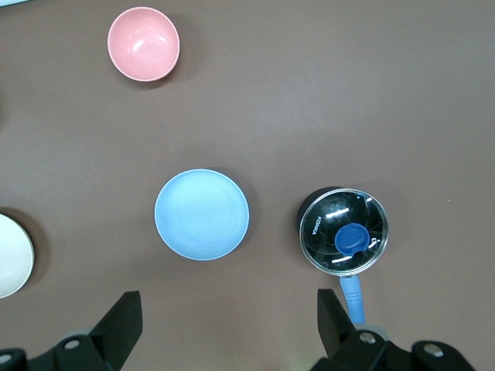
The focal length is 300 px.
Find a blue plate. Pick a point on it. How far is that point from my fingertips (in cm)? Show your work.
Where the fingertips would meet: at (229, 295), depth ≈ 16.4 cm
Blue plate: at (202, 215), depth ≈ 65.8 cm
Forward = object depth − fingertip depth = 65.8 − 16.4 = 49.4 cm
Right of the fingertips ≈ -9.3 cm
Down from the fingertips ≈ 0.3 cm
Total distance = √(forward² + right² + down²) = √(49.4² + (-9.3)² + 0.3²) = 50.3 cm
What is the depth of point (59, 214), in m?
0.663
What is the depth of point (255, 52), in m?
0.615
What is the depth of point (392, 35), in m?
0.604
